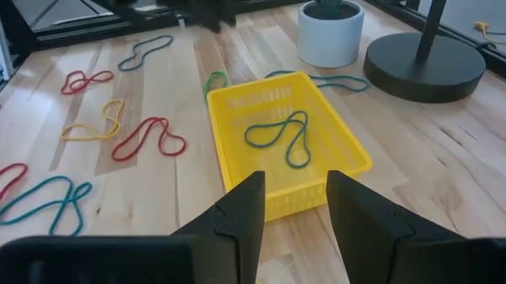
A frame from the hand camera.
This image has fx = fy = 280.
Please check if the fingers are aligned to the yellow bin seen at <259, 102> within 1.3 centimetres.
no

The white plant pot seen at <329, 36> within 20 centimetres of the fingers' ends?
no

